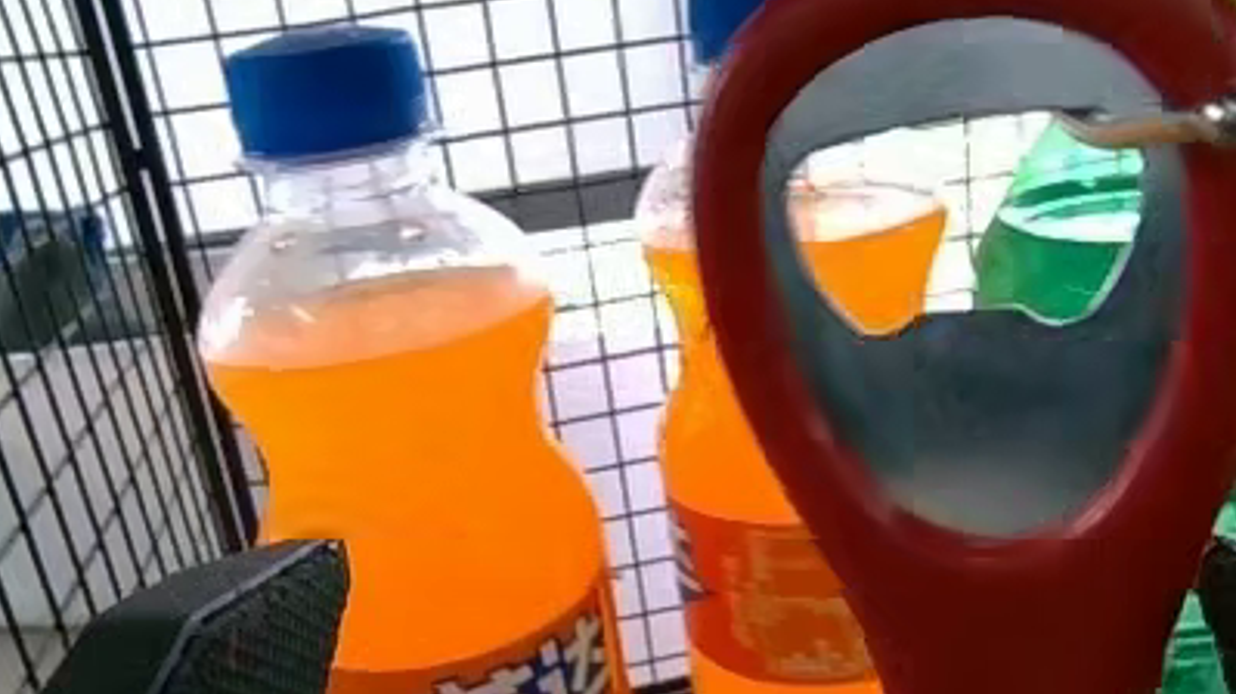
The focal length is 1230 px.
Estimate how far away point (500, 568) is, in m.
0.206
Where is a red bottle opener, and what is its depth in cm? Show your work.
Pixel: (989, 441)
Opposite edges: (734, 393), (1229, 494)
Span in pixels = √((1229 - 734)² + (494 - 393)²) = 505 px
Actual span ≈ 3.6 cm
Depth = focal length · actual span / span in pixels = 1230 · 3.6 / 505 = 8.8 cm
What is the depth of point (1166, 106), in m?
0.076
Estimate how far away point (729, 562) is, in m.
0.254
